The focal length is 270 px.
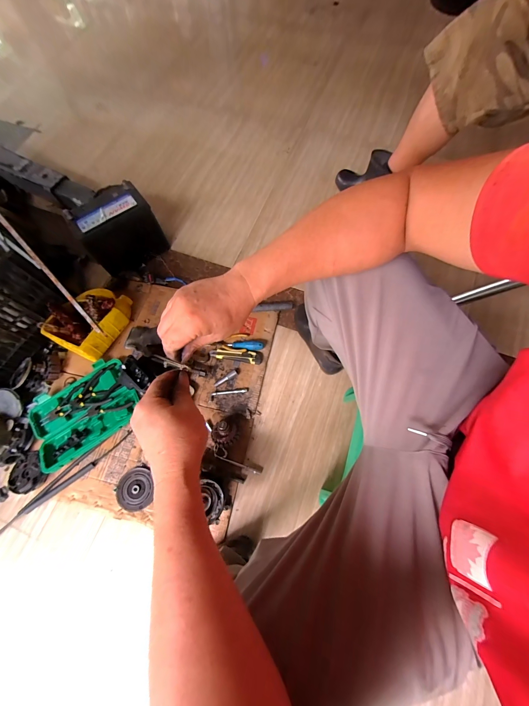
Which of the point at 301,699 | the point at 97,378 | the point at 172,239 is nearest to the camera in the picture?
the point at 301,699

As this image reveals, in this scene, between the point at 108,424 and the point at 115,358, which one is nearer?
the point at 108,424

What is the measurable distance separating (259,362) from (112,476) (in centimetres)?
52.4

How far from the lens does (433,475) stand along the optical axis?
0.309m

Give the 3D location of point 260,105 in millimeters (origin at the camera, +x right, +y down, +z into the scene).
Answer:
(-20, -1212, 1307)

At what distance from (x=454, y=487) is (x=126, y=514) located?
77.3cm

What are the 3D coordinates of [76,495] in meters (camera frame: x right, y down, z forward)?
(-0.517, 0.392, 0.733)

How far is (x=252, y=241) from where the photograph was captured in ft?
3.297

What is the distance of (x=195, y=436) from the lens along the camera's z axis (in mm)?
275

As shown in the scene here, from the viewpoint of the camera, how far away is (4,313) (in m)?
0.746

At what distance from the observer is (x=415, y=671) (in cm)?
26.7

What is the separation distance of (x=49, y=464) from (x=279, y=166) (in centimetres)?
131.6

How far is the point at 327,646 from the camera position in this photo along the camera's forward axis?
0.245 metres

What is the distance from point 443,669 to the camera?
27.9 cm

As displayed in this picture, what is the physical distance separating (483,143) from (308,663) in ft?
5.053

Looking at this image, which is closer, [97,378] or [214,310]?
[214,310]

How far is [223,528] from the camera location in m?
0.687

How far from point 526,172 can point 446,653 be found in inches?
18.35

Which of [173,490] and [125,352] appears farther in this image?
[125,352]

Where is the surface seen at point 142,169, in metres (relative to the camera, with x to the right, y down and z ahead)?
(-0.515, -0.773, 1.124)

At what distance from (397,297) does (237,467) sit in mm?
592

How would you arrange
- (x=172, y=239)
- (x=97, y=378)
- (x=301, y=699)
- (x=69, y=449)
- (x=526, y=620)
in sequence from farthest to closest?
(x=172, y=239) > (x=97, y=378) > (x=69, y=449) > (x=301, y=699) > (x=526, y=620)

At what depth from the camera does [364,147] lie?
3.828ft
